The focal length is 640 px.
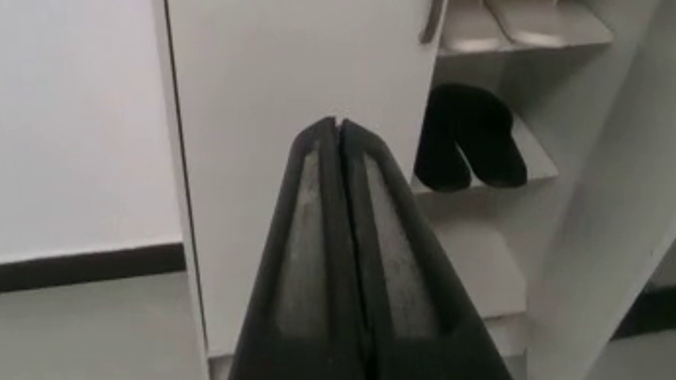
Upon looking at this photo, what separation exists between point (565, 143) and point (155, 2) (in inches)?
27.09

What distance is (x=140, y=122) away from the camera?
1034 millimetres

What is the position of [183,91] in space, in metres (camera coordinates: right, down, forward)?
(-0.153, -0.097, 0.615)

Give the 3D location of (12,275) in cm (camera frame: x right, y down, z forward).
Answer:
(-62.8, 16.5, 118.7)

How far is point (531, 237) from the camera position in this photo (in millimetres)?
1126

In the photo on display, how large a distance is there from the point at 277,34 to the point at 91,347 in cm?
81.8

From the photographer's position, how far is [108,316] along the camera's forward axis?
3.957 feet

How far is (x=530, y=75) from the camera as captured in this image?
1.071 metres

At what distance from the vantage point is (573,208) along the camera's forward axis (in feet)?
3.255

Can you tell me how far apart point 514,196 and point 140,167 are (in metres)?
0.664

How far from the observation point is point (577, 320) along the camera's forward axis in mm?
1021

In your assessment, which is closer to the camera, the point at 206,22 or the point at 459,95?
the point at 206,22

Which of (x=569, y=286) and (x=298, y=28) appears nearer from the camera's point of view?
(x=298, y=28)

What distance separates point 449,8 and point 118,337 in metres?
0.839

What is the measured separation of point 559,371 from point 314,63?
73.2 cm

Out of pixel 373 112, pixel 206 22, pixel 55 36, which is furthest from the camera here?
pixel 55 36

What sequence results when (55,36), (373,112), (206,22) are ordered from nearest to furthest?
1. (206,22)
2. (373,112)
3. (55,36)

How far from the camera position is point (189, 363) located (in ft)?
3.825

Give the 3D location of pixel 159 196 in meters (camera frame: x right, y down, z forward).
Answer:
(-0.329, 0.013, 1.154)

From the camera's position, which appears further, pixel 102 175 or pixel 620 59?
pixel 102 175

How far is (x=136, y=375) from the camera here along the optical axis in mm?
1144

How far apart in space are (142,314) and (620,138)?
883 millimetres

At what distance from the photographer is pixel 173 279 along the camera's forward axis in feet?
4.158
